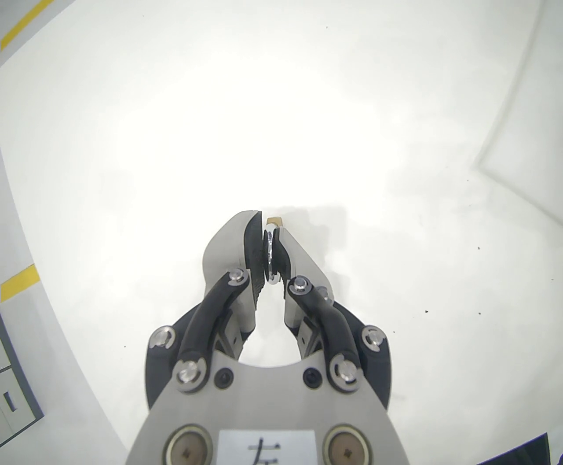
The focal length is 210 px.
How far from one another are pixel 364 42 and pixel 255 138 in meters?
0.12

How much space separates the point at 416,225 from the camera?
16.9 cm

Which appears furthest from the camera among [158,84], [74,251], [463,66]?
[74,251]

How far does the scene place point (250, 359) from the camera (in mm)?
198

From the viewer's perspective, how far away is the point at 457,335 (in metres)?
0.17

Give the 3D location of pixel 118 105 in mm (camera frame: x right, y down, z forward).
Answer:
(-153, -125, 195)

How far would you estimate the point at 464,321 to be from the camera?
0.17m

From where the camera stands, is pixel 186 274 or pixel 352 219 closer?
pixel 352 219

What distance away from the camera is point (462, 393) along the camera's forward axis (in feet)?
0.57

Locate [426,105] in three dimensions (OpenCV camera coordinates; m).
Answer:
(0.121, -0.102, 0.159)

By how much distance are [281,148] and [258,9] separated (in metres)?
0.13

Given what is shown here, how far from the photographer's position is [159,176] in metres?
0.20

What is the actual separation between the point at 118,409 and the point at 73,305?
0.13 m

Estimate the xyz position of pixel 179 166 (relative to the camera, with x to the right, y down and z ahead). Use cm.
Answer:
(-8.9, -6.2, 19.2)

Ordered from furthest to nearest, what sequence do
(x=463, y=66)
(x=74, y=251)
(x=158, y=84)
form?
(x=74, y=251), (x=158, y=84), (x=463, y=66)

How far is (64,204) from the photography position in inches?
8.27

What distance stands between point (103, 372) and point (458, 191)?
39.6 centimetres

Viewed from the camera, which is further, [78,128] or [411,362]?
[78,128]

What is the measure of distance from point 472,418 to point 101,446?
42.0 cm

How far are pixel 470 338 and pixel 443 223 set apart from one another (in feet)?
0.34

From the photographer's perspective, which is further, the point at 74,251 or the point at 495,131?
the point at 74,251

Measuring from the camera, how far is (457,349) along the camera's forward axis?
172 mm

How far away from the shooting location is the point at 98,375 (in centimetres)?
22.3
